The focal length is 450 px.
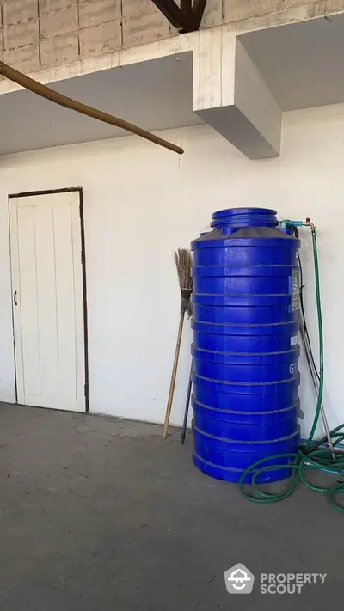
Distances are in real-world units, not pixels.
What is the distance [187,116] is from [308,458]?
2.54 meters

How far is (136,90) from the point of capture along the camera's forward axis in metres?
2.79

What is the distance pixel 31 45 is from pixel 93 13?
46 cm

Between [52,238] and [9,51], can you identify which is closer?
[9,51]

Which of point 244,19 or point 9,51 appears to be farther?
point 9,51

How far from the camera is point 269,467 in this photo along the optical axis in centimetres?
278

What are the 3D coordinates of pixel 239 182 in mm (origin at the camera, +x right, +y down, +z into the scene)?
(514, -936, 3461)

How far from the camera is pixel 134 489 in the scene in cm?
281

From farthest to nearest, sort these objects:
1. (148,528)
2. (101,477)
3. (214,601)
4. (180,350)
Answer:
(180,350) > (101,477) > (148,528) > (214,601)

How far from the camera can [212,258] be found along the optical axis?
2818mm

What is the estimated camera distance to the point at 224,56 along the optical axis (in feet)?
7.27

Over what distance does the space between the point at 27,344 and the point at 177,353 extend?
5.59ft

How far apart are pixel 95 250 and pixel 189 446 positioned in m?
1.86

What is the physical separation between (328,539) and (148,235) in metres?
2.54

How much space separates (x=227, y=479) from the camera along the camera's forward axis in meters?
2.87

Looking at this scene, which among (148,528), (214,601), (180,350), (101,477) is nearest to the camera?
(214,601)

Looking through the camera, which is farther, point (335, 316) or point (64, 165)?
point (64, 165)

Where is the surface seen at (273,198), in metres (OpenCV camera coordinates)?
(0.75, -0.79, 3.37)

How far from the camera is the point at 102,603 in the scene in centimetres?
188

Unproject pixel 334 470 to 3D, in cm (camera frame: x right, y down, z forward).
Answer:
(104, 105, 289)

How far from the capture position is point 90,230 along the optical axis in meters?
4.07

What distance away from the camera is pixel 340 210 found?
318 cm

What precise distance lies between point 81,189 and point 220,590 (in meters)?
3.26
